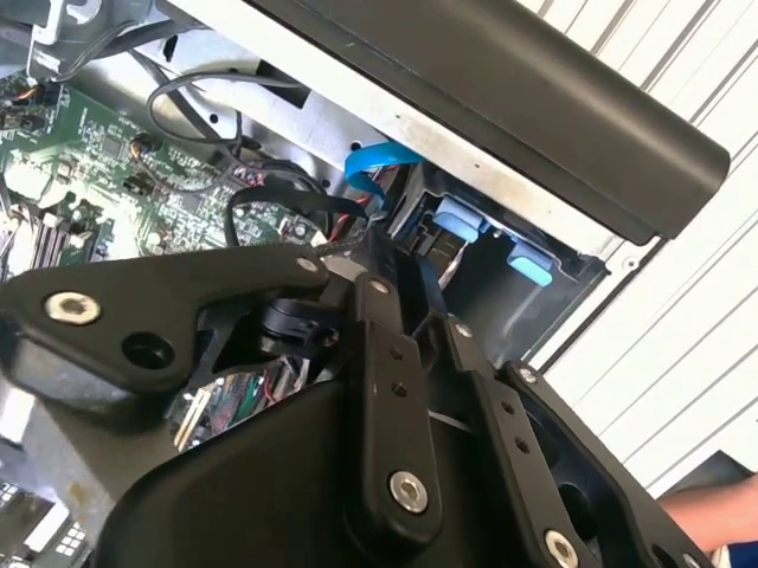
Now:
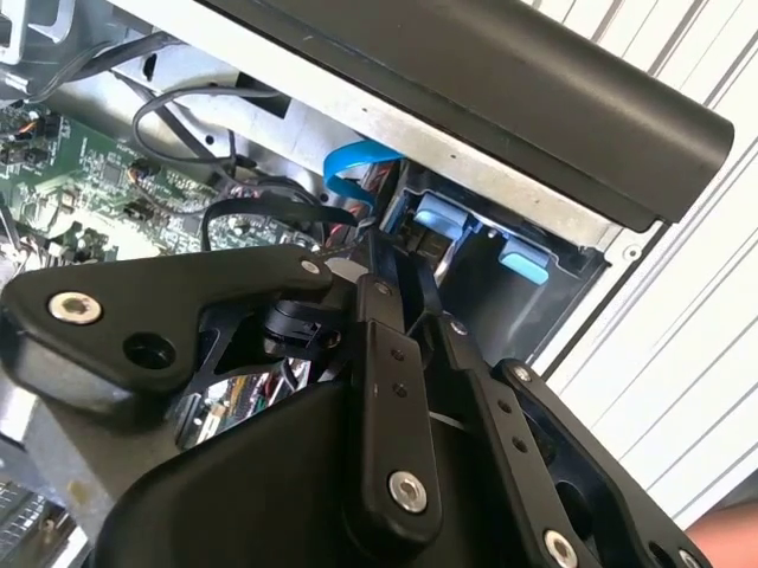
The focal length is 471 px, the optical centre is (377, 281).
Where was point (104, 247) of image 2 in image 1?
[99, 220]
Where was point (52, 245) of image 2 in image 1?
[47, 215]
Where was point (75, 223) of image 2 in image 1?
[69, 193]
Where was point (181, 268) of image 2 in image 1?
on the gripper
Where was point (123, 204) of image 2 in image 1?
[123, 177]
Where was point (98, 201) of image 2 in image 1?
[96, 173]
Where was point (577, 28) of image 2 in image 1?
[582, 36]
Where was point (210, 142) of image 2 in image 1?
[214, 121]
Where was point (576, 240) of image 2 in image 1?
[581, 249]
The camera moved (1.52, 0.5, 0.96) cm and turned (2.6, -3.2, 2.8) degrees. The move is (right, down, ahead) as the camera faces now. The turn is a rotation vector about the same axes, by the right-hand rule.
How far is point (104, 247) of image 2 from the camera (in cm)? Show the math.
Match in image 1: (99, 220)
Lens distortion: small
With the camera's turn undone = (99, 220) rotated by (-2.6, 3.2, -2.8) degrees = (132, 256)
Shift in x = 132 − 104 = 28 px
Pixels from centre = 132 − 377 = -245 px
Depth = (focal length × move right − pixels from centre × move ahead) / shift = (471 × 1.52 − (-245) × 0.96) / 28 = (715.92 − (-235.2)) / 28 = 951.12 / 28 = 34.0 cm
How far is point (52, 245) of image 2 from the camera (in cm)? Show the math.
Match in image 1: (47, 215)
Lens distortion: small
With the camera's turn undone = (47, 215) rotated by (-2.6, 3.2, -2.8) degrees = (84, 254)
Shift in x = 84 − 52 = 32 px
Pixels from centre = 84 − 377 = -293 px
Depth = (focal length × move right − pixels from centre × move ahead) / shift = (471 × 1.52 − (-293) × 0.96) / 32 = (715.92 − (-281.28)) / 32 = 997.2 / 32 = 31.2 cm
